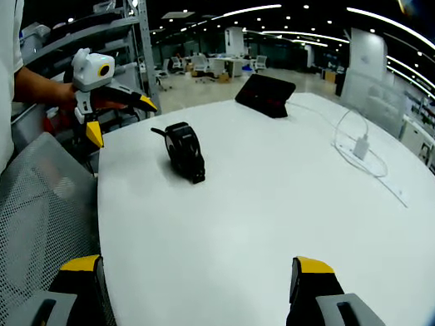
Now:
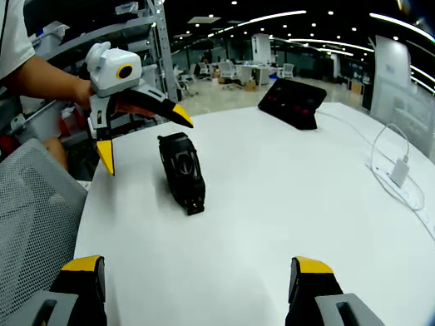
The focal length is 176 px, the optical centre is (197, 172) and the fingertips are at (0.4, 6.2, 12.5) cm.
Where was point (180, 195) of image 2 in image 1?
[185, 169]
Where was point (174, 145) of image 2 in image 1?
[179, 131]
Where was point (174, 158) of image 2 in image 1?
[181, 140]
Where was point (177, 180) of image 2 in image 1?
[183, 157]
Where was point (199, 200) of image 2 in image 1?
[201, 172]
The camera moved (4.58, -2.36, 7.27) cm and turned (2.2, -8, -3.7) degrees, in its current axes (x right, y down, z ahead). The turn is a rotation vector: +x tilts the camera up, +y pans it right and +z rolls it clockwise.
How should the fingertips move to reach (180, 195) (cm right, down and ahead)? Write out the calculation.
In image 1: (185, 169)
Lens distortion: small
Without the rotation = (185, 169) rotated by (-2.2, 8, 3.7) degrees = (210, 176)
Shift in x = 210 - 180 = 30 px
Pixels from centre = 210 - 197 = 13 px
Depth = (focal length * move right - pixels from centre * move ahead) / shift = (176 * 4.58 - 13 * 7.27) / 30 = (806.08 - 94.51) / 30 = 711.57 / 30 = 23.7 cm
Right of the camera ≈ -2.4 cm
Down from the camera ≈ 3.2 cm
Offset = (right, down, depth) - fingertips = (-2.4, 3.2, 23.7) - (0.4, 6.2, 12.5) = (-2.8, -3.0, 11.2) cm
Would closing now pinch that exact spot? no
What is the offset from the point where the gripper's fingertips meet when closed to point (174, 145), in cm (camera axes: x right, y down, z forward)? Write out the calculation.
In image 1: (179, 131)
Lens distortion: small
Without the rotation = (179, 131) rotated by (-2.2, 8, 3.7) degrees = (206, 138)
Shift in x = 206 - 174 = 32 px
Pixels from centre = 206 - 197 = 9 px
Depth = (focal length * move right - pixels from centre * move ahead) / shift = (176 * 4.58 - 9 * 7.27) / 32 = (806.08 - 65.43) / 32 = 740.65 / 32 = 23.1 cm
Right of the camera = (x - centre x) * depth / focal length = (174 - 197) * 23.1 / 176 = -3.0 cm
Down from the camera = (y - centre y) * depth / focal length = (145 - 172) * 23.1 / 176 = -3.5 cm
Offset = (right, down, depth) - fingertips = (-3.0, -3.5, 23.1) - (0.4, 6.2, 12.5) = (-3.4, -9.7, 10.6) cm
Would closing now pinch that exact spot? no
